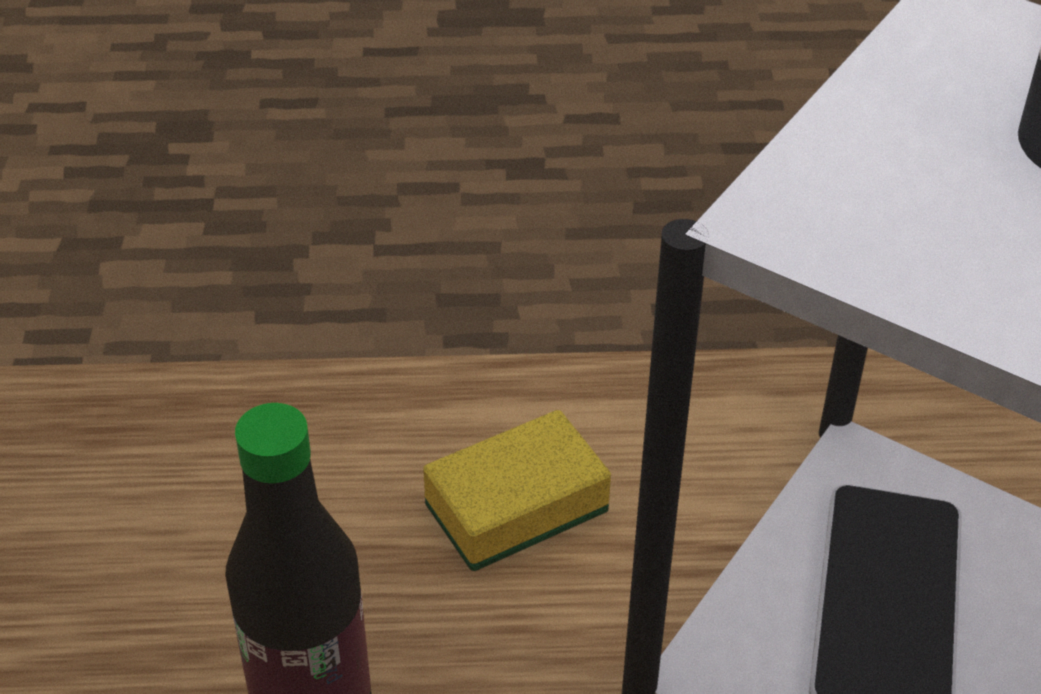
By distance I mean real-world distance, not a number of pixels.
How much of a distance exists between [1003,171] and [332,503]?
17.76 inches

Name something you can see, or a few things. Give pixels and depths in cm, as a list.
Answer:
- sponge (516,489): 92.0 cm

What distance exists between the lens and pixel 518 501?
2.999ft

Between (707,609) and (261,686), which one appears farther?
(707,609)

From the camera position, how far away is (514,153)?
2678 millimetres

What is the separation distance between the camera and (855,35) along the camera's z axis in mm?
2923

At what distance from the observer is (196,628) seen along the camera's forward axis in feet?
2.933

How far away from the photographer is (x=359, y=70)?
9.316 ft

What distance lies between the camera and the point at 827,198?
2.134 feet

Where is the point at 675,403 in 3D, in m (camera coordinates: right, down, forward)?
(0.065, 0.024, 0.689)

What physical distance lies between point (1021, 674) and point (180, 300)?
5.782 ft

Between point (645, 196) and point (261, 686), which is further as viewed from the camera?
point (645, 196)

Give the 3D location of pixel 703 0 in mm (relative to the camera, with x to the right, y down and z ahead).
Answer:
(331, -629, 2999)

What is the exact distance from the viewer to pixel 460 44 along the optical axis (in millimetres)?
2896

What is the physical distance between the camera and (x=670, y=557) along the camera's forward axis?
30.24 inches

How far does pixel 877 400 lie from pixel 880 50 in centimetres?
34.2

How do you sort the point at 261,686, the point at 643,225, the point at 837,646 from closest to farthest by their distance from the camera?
the point at 261,686 → the point at 837,646 → the point at 643,225

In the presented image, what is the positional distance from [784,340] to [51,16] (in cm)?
146.5
